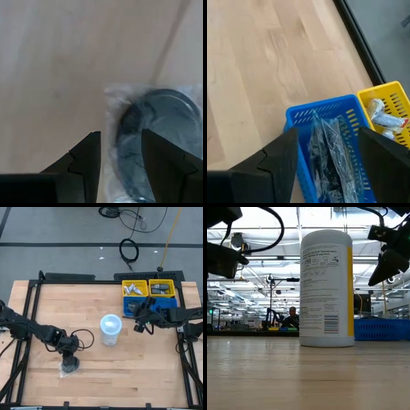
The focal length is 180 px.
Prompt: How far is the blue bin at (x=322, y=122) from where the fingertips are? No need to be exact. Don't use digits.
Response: One hundred twelve millimetres

